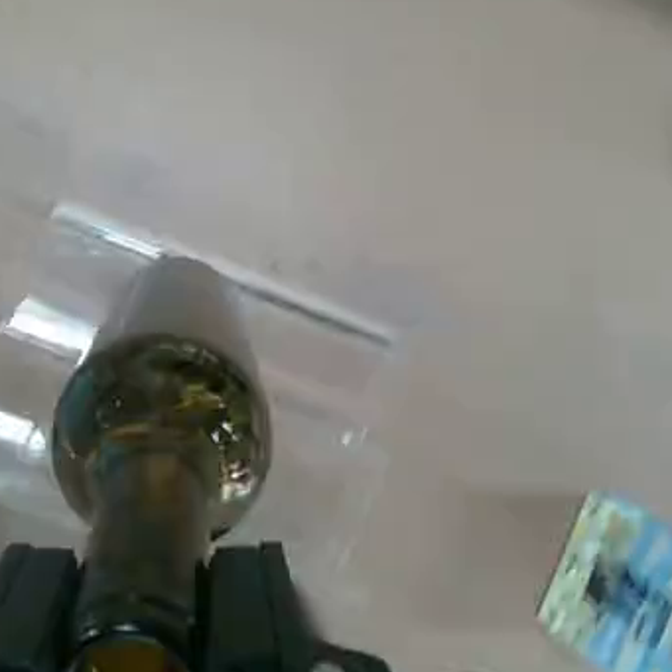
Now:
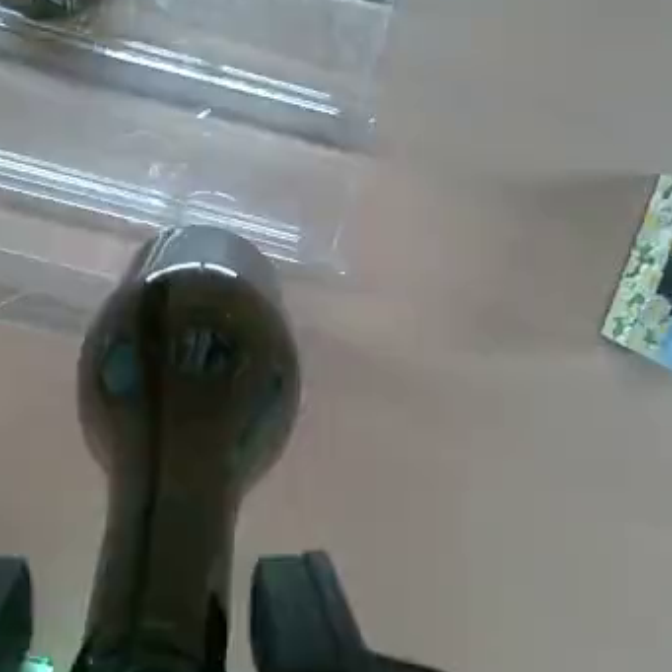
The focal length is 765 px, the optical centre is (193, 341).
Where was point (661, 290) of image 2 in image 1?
[587, 596]
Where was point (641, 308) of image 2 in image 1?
[571, 606]
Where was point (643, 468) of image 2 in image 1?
out of view
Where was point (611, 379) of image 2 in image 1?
[543, 654]
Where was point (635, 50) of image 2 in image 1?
[571, 400]
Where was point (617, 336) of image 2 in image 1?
[551, 624]
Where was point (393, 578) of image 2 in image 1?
out of view
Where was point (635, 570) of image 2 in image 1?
out of view
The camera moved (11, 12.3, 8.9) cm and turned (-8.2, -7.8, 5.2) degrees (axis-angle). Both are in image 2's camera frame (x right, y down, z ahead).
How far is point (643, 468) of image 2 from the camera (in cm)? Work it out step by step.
In image 1: out of view, so can't triangulate
Depth by eye: about 58.5 cm
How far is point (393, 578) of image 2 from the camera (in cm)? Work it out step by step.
In image 1: out of view, so can't triangulate
Depth by eye: about 61.8 cm
